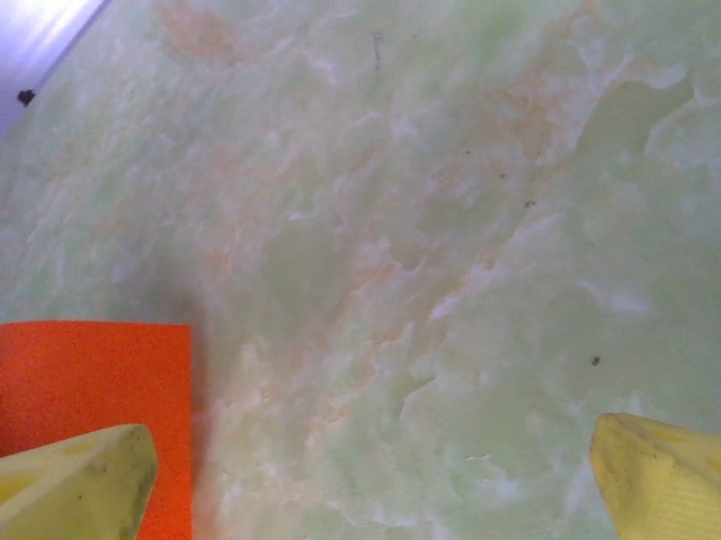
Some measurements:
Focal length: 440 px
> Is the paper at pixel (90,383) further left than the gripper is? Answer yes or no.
yes
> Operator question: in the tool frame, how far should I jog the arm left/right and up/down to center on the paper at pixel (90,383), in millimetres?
left: 143 millimetres / down: 75 millimetres
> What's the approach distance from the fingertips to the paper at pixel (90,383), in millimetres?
110 millimetres
